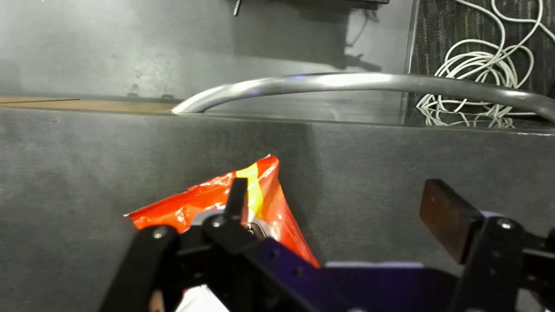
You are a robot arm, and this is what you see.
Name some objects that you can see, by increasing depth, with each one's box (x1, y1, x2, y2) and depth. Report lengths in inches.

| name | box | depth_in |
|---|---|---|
| red chip bag | [125, 155, 319, 267] | 11.9 |
| curved metal rail | [171, 72, 555, 122] | 14.6 |
| coiled white cable | [417, 0, 555, 128] | 44.1 |

